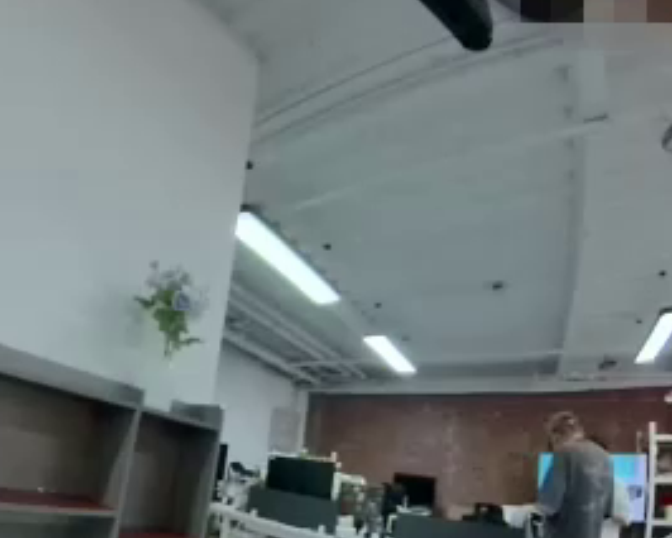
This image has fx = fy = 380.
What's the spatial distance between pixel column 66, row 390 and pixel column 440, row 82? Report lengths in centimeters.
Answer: The distance is about 197.5 cm.
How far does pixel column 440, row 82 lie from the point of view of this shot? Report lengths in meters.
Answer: 1.879 m.
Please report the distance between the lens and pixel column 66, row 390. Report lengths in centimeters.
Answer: Depth: 48.8 cm.
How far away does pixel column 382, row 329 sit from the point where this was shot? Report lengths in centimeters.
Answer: It's 441.0 cm away.
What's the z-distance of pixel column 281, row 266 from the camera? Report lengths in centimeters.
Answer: About 248.8 cm from the camera.
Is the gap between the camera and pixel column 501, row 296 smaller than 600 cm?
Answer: yep
